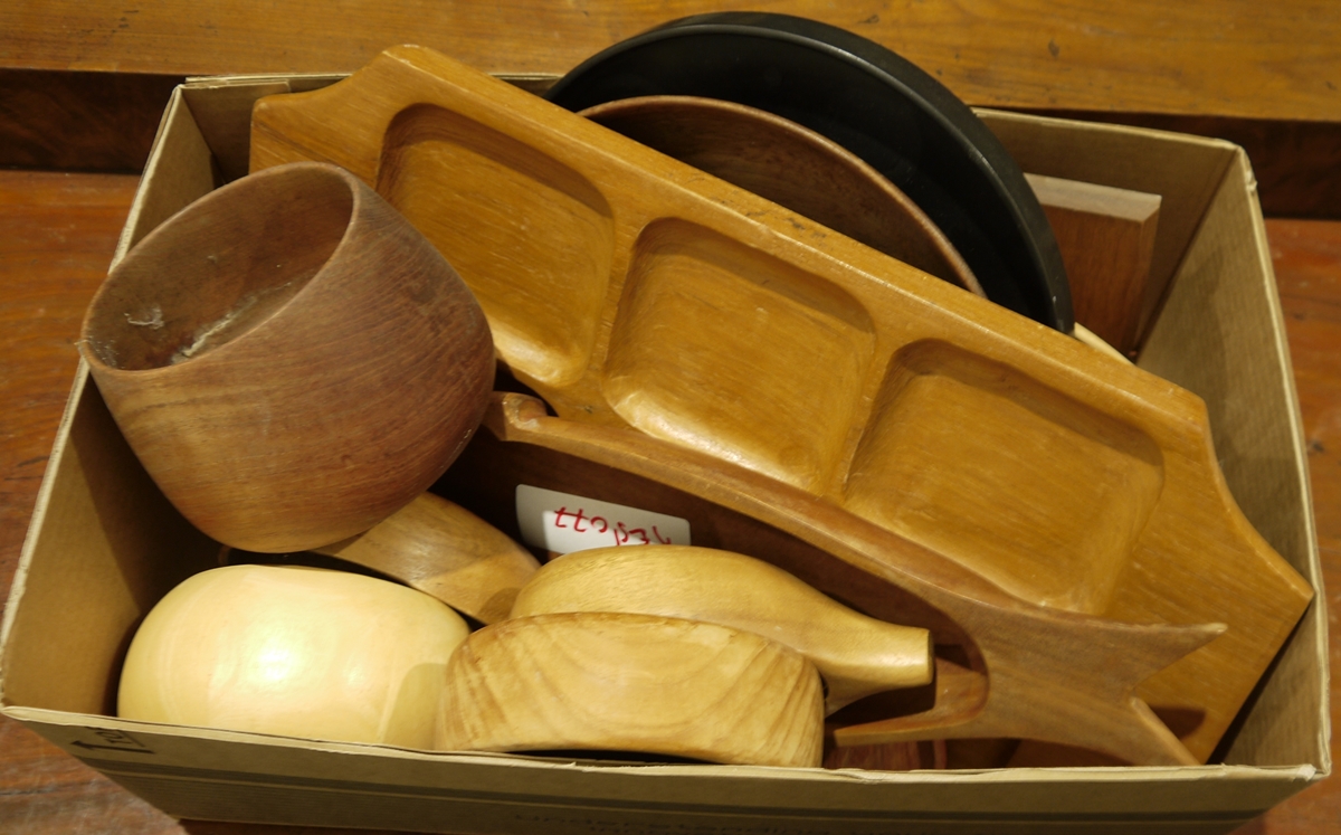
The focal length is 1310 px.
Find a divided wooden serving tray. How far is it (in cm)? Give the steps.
Location: (839, 401)
Edge pixels: (284, 95), (1266, 660)
Span in pixels = sqrt((1266 - 284)^2 + (660 - 95)^2) = 1133 px
Actual span: about 41.0 cm
Depth = focal length * actual span / span in pixels = 1310 * 41.0 / 1133 = 47.4 cm
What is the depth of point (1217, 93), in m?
0.63
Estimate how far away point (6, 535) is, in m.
0.55
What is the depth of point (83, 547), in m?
0.46
